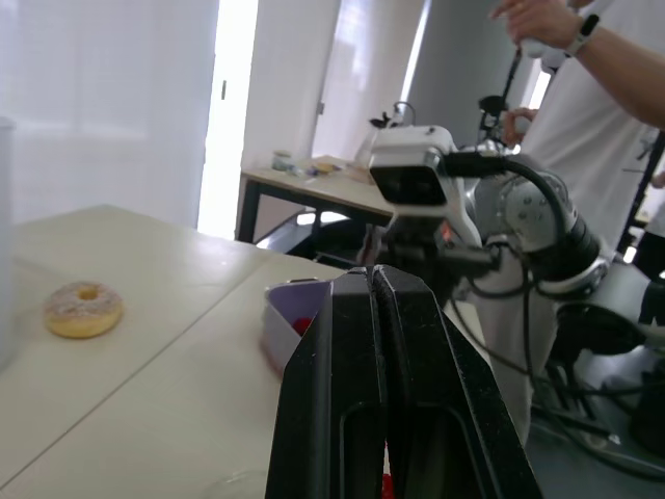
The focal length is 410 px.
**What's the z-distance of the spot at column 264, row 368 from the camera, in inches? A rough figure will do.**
It's roughly 18 inches from the lens.

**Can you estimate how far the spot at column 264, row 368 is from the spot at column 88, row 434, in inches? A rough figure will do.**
Roughly 7 inches.

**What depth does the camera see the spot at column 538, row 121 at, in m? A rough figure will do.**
Around 0.93 metres.

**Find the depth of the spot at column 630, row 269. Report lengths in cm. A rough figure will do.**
The camera is 34 centimetres from the spot at column 630, row 269.

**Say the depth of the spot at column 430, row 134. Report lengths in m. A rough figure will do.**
0.24 metres, roughly.

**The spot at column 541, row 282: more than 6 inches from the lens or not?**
Yep.

